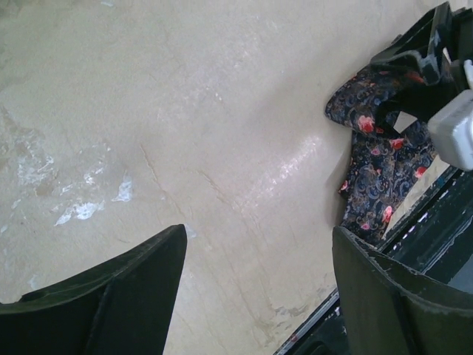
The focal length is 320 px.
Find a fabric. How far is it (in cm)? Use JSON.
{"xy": [392, 157], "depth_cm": 37.4}
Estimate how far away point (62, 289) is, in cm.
7.7
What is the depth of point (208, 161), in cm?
31.6
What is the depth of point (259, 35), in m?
0.319
